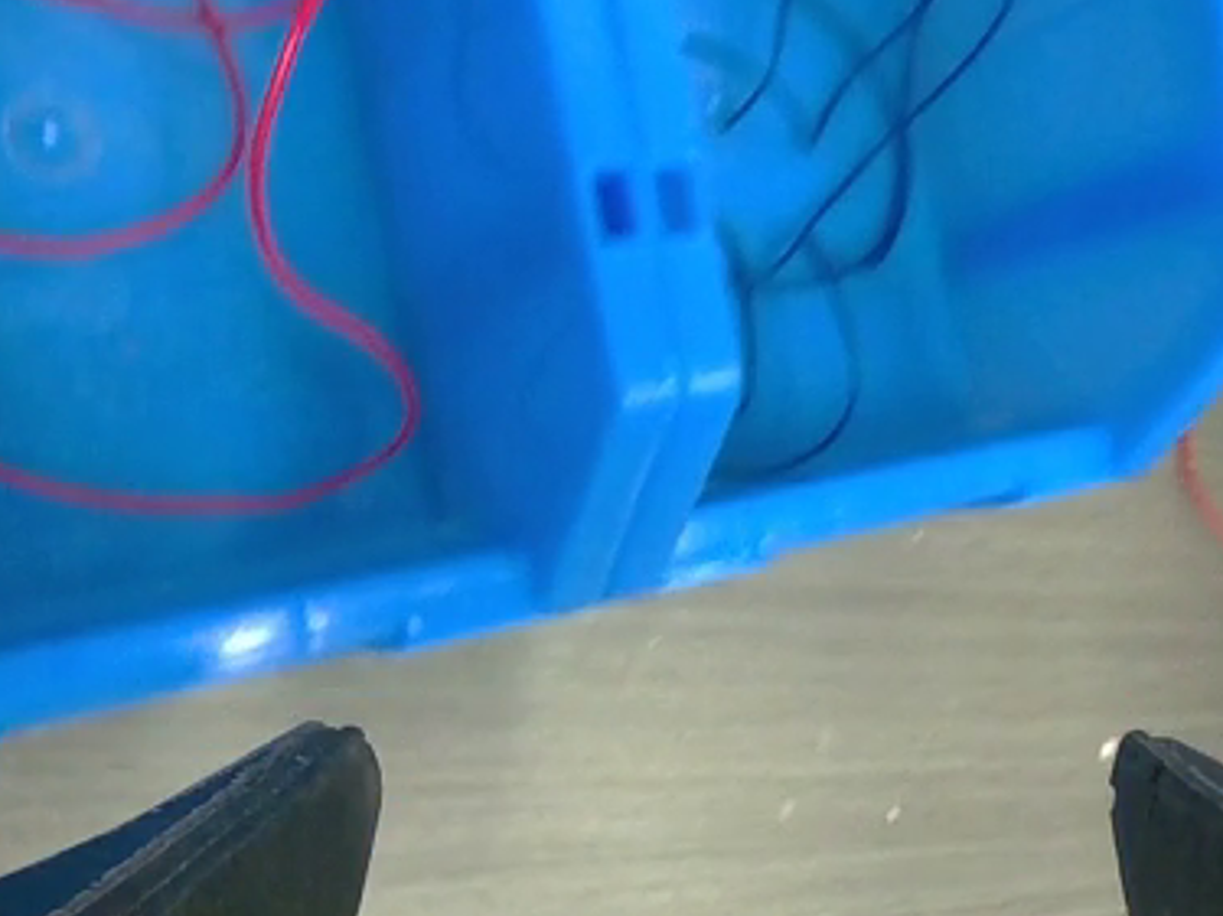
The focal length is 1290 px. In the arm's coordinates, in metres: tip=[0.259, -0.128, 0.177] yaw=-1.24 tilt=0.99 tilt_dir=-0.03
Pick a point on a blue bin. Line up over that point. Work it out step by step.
Blue bin: at (980, 24)
Spot straight below the gripper: (405, 688)
Error right in the picture ≈ 0.132 m
Error up in the picture ≈ 0.166 m
Picture right, in the arm's axes = (cos(yaw), sin(yaw)) = (cos(-1.24), sin(-1.24)) = (0.325, -0.946)
Picture up, in the arm's axes = (-sin(yaw), cos(yaw)) = (0.946, 0.325)
Move = error right · picture right + error up · picture up = 0.132 · (0.325, -0.946) + 0.166 · (0.946, 0.325) = (0.200, -0.071) m
New position = tip + move = (0.259, -0.128) + (0.200, -0.071) = (0.459, -0.199) m
Distance to move = √(0.200² + (-0.071)²) = 0.212 m
Lined up already (within 0.02 m)? 0.212 ≥ 0.02, so no
